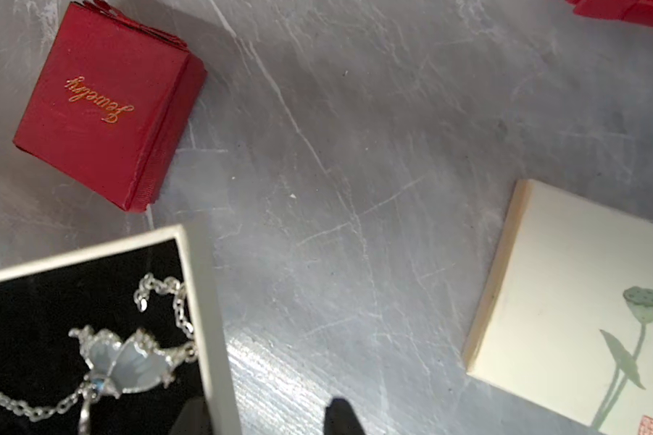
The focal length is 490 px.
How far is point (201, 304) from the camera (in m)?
0.093
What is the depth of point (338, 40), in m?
0.272
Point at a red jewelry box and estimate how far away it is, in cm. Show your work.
Position in the image: (119, 84)
Edges: (79, 181), (143, 25)
Span in the image = sqrt((143 - 79)^2 + (181 - 25)^2) = 169 px
True span ≈ 8.6 cm
Depth = focal length * true span / span in the image = 490 * 8.6 / 169 = 24.9 cm
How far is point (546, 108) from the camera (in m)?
0.241
